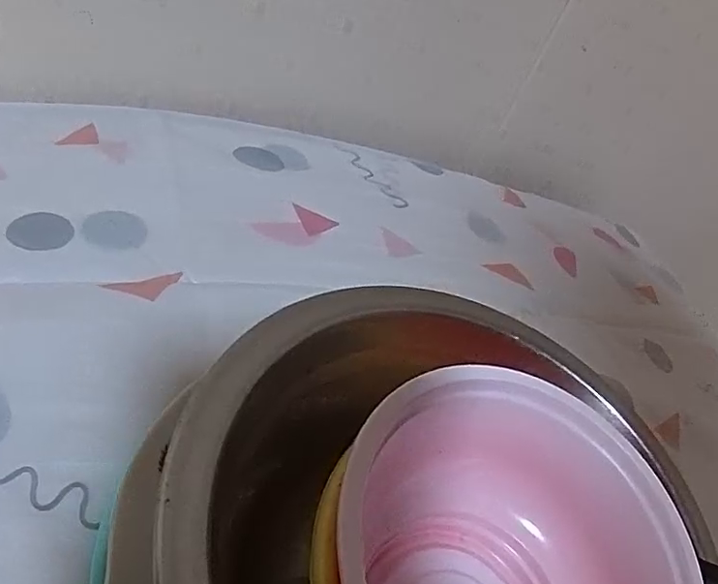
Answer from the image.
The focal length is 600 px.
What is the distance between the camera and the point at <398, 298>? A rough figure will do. 18 cm
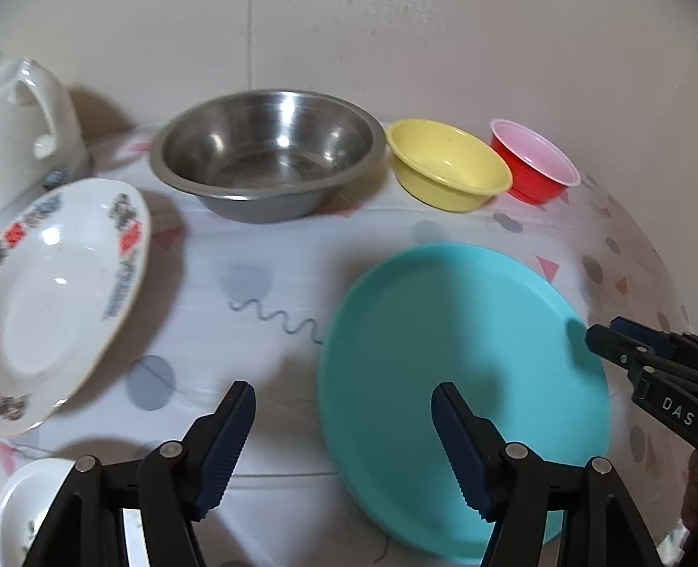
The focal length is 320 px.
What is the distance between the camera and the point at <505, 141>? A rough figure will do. 31 cm
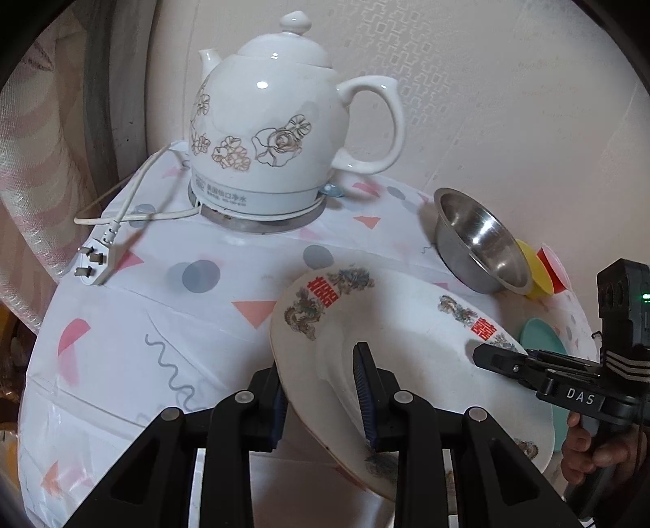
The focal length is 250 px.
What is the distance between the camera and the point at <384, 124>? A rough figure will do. 29 cm
